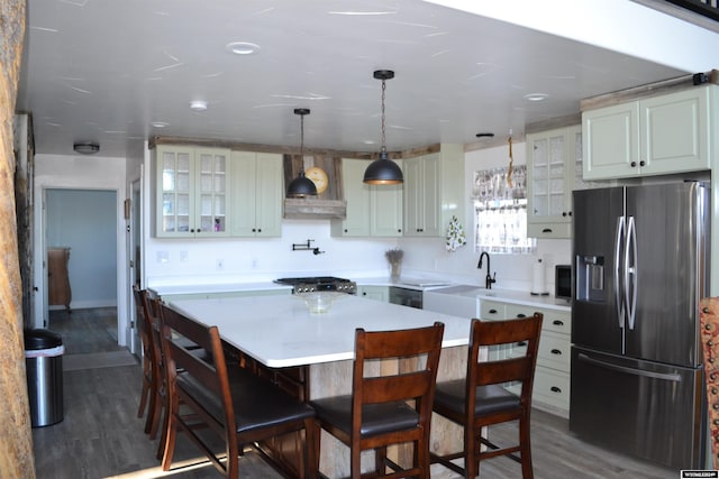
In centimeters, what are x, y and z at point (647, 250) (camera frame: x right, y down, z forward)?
(173, 7, 342)

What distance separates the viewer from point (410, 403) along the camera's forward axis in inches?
117

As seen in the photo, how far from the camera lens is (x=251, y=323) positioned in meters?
3.21

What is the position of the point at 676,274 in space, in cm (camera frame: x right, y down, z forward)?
(183, 20, 329)

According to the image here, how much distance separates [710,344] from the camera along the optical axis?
71.6 inches

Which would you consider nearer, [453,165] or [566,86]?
[566,86]

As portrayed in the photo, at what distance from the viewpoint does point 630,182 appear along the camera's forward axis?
13.1 ft

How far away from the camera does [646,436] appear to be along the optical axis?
134 inches

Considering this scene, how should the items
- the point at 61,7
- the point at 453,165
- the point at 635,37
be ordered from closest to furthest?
the point at 61,7
the point at 635,37
the point at 453,165

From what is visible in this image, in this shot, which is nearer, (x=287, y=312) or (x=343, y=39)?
(x=343, y=39)

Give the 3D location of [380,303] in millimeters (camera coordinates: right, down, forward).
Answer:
(152, 467, 4160)

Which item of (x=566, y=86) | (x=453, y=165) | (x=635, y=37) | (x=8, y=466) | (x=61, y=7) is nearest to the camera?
(x=8, y=466)

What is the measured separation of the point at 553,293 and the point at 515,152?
140cm

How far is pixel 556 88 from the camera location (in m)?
3.58

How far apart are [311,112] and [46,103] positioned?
1.87 m

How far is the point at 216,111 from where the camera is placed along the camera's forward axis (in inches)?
170

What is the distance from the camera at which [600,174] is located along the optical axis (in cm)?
381

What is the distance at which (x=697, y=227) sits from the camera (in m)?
3.22

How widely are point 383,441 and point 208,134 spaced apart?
378 centimetres

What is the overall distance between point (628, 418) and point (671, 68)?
2.08 m

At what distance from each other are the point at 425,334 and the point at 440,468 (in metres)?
1.27

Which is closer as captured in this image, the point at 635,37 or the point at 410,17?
the point at 410,17

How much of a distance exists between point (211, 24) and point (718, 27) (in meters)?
2.97
